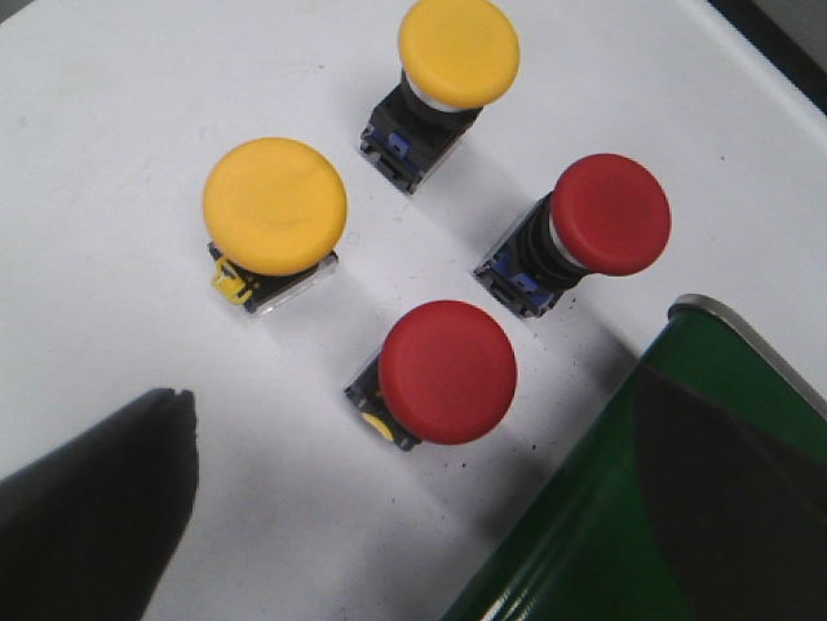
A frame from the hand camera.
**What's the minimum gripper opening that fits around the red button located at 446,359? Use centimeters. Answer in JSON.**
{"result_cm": 3.8}

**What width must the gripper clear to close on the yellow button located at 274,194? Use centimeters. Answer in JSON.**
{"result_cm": 3.7}

